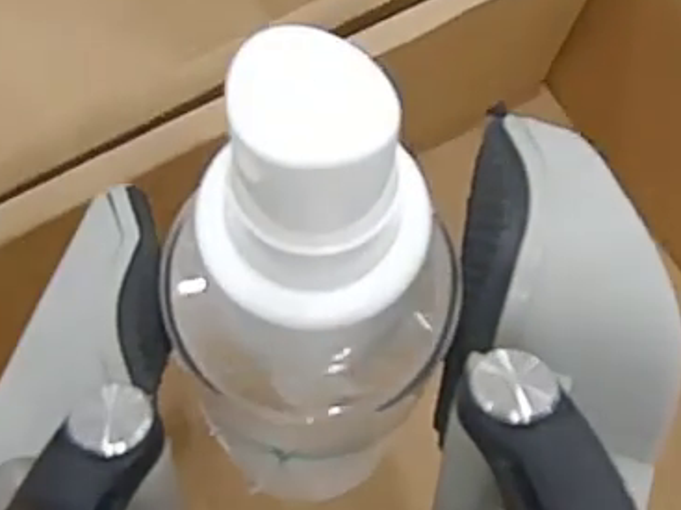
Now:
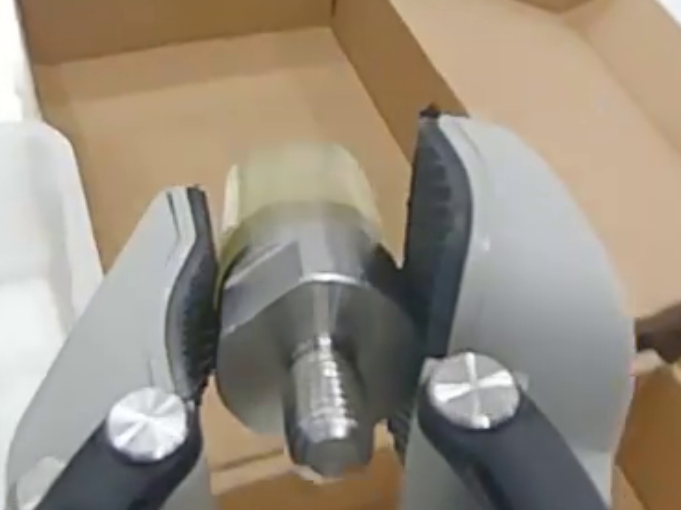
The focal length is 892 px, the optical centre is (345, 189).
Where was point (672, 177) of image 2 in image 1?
out of view
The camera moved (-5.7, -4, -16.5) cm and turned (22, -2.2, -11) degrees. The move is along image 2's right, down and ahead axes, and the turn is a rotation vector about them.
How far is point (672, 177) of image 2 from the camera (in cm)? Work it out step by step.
In image 1: out of view, so can't triangulate
Depth by eye ≈ 55.9 cm
